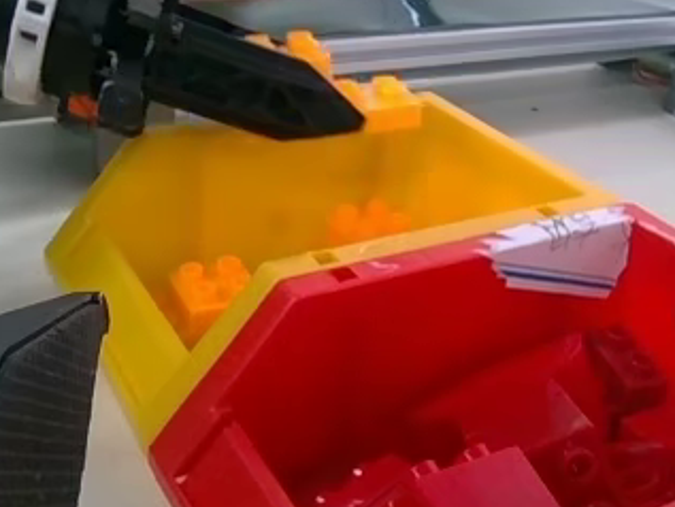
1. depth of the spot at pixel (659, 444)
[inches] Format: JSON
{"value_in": 9.9}
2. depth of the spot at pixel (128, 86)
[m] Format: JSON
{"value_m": 0.283}
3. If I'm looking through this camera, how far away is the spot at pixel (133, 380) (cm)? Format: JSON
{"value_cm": 25.9}
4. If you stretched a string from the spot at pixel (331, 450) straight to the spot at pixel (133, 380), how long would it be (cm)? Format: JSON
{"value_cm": 6.5}
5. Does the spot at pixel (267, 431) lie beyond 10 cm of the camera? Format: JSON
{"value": true}
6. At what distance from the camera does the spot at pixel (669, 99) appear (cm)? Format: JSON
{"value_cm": 65.0}
